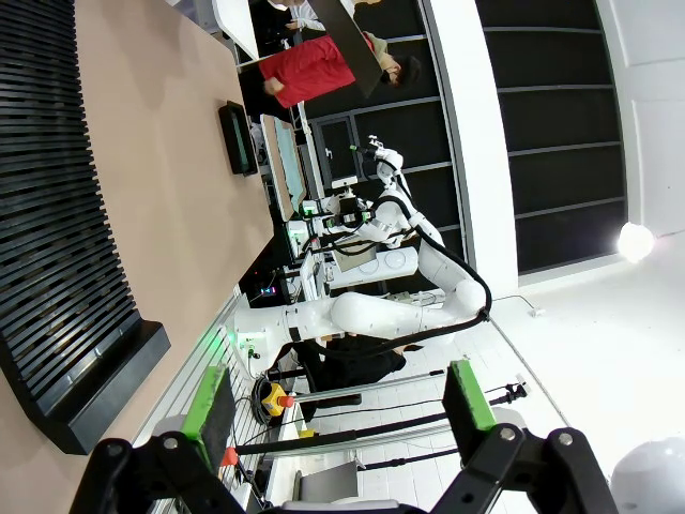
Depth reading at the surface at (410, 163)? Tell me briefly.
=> In camera coordinates, the surface at (410, 163) has a depth of 4.82 meters.
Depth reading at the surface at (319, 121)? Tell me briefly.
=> In camera coordinates, the surface at (319, 121) has a depth of 4.62 meters.
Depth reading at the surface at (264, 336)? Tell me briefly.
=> In camera coordinates, the surface at (264, 336) has a depth of 1.06 meters.
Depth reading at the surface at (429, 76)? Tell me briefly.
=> In camera coordinates, the surface at (429, 76) has a depth of 4.39 meters.
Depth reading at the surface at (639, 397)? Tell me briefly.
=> In camera coordinates, the surface at (639, 397) has a depth of 2.62 meters.
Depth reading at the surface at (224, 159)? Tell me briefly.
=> In camera coordinates, the surface at (224, 159) has a depth of 0.83 meters.
